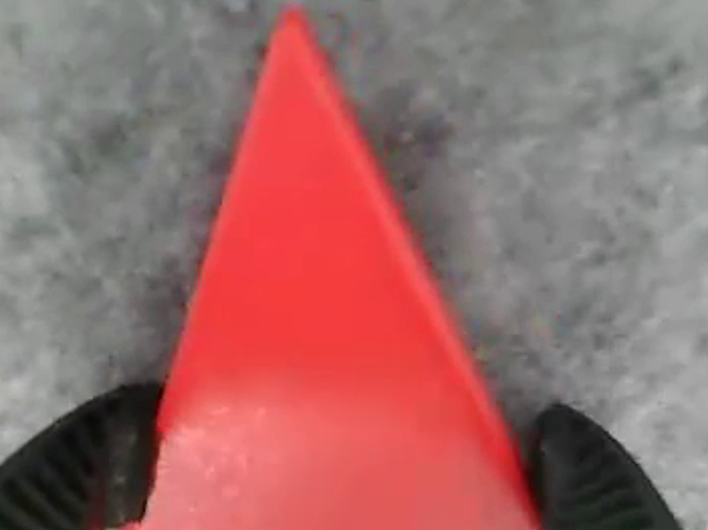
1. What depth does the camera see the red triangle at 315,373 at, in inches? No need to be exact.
4 in
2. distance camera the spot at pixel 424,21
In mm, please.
97 mm
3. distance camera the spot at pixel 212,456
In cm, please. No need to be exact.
11 cm
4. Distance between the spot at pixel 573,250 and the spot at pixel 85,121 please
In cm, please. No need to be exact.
6 cm
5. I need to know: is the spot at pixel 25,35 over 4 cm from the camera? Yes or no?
yes
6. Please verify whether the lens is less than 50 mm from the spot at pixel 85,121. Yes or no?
no
